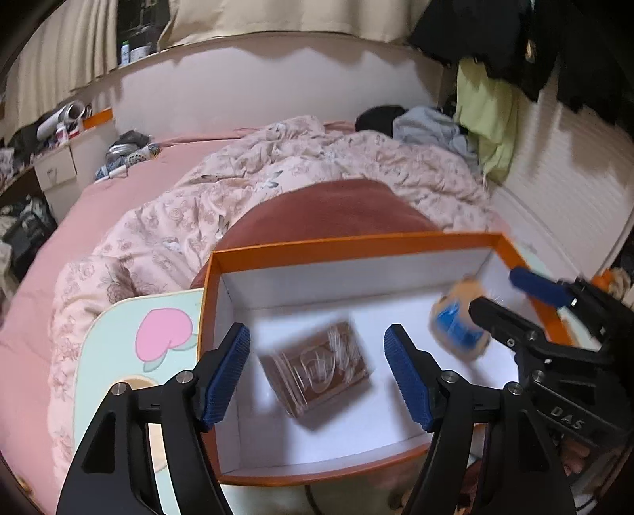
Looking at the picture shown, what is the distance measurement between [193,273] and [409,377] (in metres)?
0.41

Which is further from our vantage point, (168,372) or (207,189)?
(207,189)

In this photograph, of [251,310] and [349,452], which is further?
[251,310]

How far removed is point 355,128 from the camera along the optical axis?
1.07 m

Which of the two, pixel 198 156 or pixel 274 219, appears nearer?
pixel 274 219

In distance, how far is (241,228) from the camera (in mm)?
279

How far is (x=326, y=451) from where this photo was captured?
12.0 cm

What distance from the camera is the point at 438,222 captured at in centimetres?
60.4

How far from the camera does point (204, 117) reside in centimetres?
97.6

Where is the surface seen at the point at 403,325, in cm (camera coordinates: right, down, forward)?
(7.1, 4.7, 18.3)

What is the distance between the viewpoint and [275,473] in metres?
0.10

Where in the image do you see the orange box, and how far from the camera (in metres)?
(348, 242), 0.153 metres

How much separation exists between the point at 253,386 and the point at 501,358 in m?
0.21

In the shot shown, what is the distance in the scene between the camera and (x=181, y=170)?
0.79 meters

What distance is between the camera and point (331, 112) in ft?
3.44

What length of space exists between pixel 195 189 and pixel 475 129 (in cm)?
101.1

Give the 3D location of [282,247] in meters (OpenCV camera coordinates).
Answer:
(-0.019, -0.011, 0.146)

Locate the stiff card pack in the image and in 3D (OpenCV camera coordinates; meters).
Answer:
[317,370], at (0.001, 0.058, 0.126)

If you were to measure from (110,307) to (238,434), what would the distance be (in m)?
0.17
